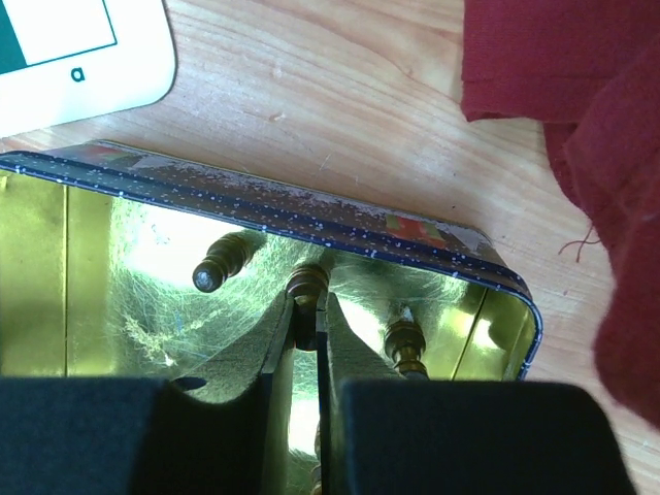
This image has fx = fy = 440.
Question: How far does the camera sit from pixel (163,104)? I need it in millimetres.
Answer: approximately 163 millimetres

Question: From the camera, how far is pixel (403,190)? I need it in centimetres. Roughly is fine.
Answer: approximately 17 centimetres

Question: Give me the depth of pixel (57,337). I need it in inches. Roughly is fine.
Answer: approximately 7 inches

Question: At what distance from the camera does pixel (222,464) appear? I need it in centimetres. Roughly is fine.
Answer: approximately 5 centimetres

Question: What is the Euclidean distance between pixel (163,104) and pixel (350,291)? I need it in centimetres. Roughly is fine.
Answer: approximately 10 centimetres

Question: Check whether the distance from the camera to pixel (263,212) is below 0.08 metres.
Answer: no

